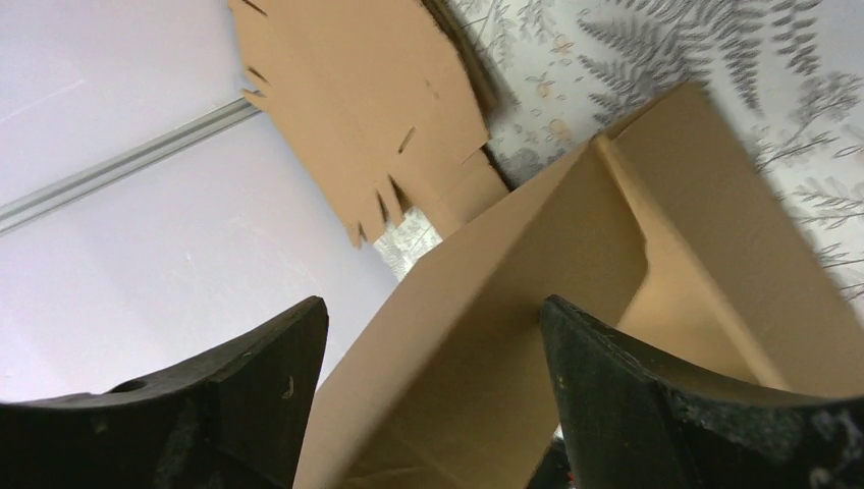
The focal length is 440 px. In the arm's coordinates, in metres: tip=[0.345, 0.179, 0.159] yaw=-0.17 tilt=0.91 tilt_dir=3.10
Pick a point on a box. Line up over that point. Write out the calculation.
Box: pixel (646, 229)
Spot straight below the gripper: (462, 282)
Error right in the picture ≈ 0.024 m
Error up in the picture ≈ -0.005 m, ignoring height (the point only appears above the landing spot because of the viewpoint)
Picture right, in the arm's axes = (cos(yaw), sin(yaw)) = (cos(-0.17), sin(-0.17)) = (0.986, -0.169)
Picture up, in the arm's axes = (-sin(yaw), cos(yaw)) = (0.169, 0.986)
Move = error right × picture right + error up × picture up = 0.024 × (0.986, -0.169) + (-0.005) × (0.169, 0.986) = (0.023, -0.009) m
Goal = tip + move = (0.345, 0.179) + (0.023, -0.009) = (0.368, 0.170) m
Distance to move = √(0.023² + (-0.009)²) = 0.025 m
Lined up before moving (within 0.02 m)? 0.025 ≥ 0.02, so no
